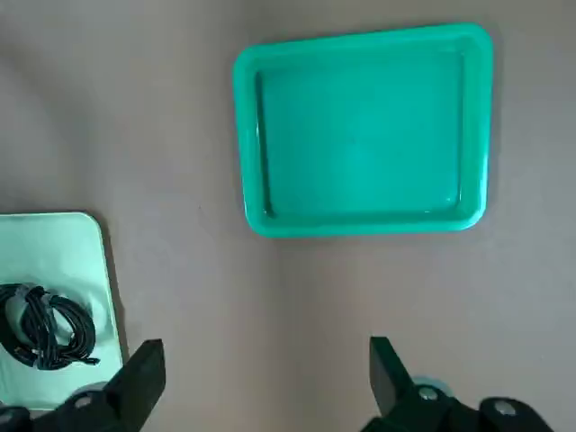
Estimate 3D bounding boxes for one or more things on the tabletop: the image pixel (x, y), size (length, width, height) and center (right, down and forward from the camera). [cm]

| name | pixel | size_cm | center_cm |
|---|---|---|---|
| green plastic tray | [380, 131] | [33.4, 26.8, 2.6] | [10.0, -10.8, 48.5] |

